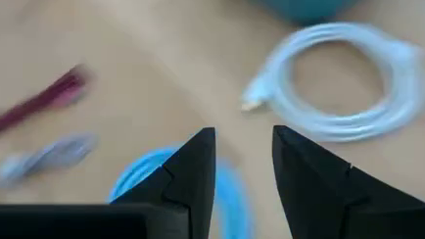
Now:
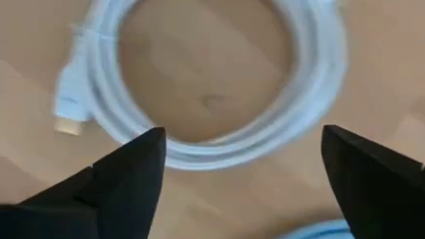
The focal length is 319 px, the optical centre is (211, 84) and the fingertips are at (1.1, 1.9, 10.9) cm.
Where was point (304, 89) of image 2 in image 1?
[393, 99]
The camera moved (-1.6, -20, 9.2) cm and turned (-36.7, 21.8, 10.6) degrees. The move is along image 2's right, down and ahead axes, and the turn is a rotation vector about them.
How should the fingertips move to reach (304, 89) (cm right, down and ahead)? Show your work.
Match in image 1: (393, 99)
Lens distortion: small
With the camera's turn undone = (393, 99) rotated by (36.7, -21.8, -10.6) degrees = (253, -146)
Shift in y = -146 - 89 = -235 px
Pixels from centre = -146 - 84 = -230 px
Depth = (focal length * move down - pixels from centre * move ahead) / shift = (319 * (-20) - (-230) * 9.2) / (-235) = (-6380 - (-2116)) / (-235) = -4264 / (-235) = 18.1 cm
Right of the camera = (x - centre x) * depth / focal length = (304 - 211) * 18.1 / 319 = 5.3 cm
Down from the camera = (y - centre y) * depth / focal length = (89 - 84) * 18.1 / 319 = 0.3 cm
From the fingertips = (right, down, depth) - fingertips = (5.3, 0.3, 18.1) - (1.1, 1.9, 10.9) = (4.2, -1.6, 7.2) cm
Is that point where the fingertips would close? no
